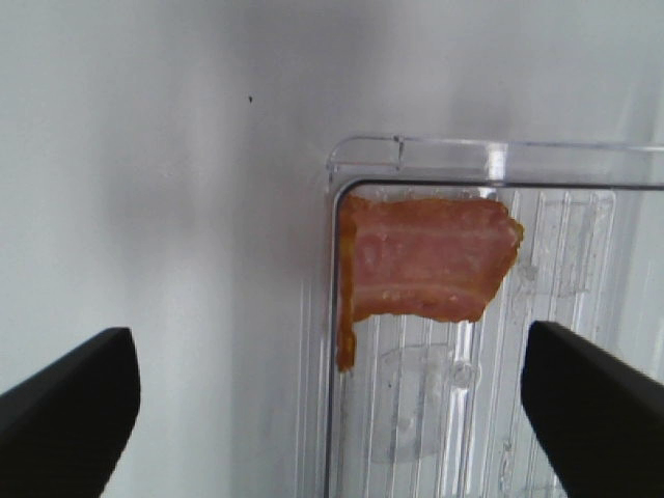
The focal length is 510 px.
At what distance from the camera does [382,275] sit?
193mm

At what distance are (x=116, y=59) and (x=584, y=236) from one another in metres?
0.191

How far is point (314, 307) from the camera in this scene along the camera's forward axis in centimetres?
20.1

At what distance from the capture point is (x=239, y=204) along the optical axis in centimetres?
18.7

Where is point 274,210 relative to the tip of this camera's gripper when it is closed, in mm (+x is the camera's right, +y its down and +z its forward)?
(-21, -38, 69)

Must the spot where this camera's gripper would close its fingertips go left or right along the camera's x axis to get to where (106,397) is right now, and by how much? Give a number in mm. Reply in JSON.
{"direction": "left", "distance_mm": 45}

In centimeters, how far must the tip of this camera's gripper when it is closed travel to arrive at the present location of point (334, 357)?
8.7

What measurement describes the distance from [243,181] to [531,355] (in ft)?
0.372

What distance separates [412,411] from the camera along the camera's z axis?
21.6 centimetres

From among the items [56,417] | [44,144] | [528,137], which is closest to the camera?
[56,417]

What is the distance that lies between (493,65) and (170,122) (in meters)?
0.121

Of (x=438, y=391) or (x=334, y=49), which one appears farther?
(x=438, y=391)

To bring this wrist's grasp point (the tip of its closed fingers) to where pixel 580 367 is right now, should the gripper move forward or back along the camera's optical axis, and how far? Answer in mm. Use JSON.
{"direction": "back", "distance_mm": 24}

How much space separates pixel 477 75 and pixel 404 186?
50 millimetres

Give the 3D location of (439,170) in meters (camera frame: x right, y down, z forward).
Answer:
(0.042, -0.021, 0.198)

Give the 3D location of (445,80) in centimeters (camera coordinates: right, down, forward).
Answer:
(4.3, -5.5, 19.3)

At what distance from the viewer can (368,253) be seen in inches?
7.50

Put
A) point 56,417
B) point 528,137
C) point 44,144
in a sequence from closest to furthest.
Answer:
point 56,417
point 44,144
point 528,137

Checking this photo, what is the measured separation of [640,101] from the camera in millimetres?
208

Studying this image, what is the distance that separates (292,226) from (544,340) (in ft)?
0.345

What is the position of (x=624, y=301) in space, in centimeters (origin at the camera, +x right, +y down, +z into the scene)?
(12.8, 3.3, 22.5)

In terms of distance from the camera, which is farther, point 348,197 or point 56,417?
point 348,197

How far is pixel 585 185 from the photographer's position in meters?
0.208

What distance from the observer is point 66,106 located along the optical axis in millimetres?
171

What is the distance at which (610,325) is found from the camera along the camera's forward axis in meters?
0.225

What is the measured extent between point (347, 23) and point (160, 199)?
9.1 centimetres
